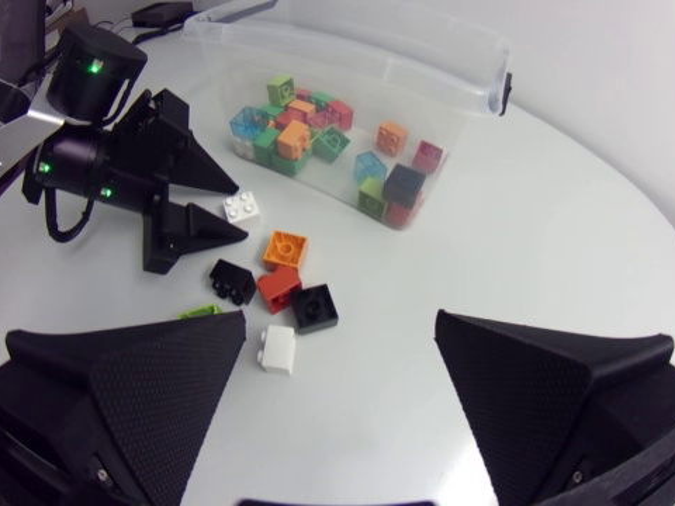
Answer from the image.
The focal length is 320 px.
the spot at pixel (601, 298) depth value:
288 millimeters.
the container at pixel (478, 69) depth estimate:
276 millimeters.
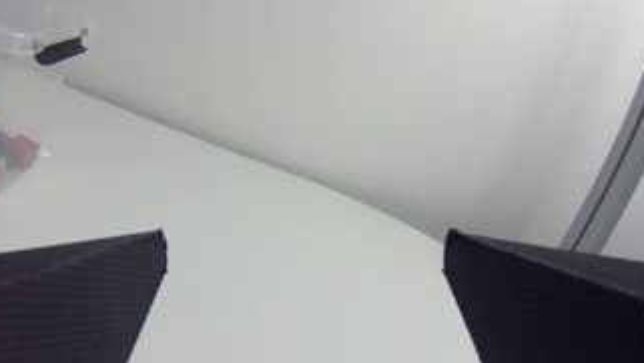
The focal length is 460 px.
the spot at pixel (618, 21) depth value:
742 millimeters.
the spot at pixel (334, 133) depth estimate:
795 millimeters.
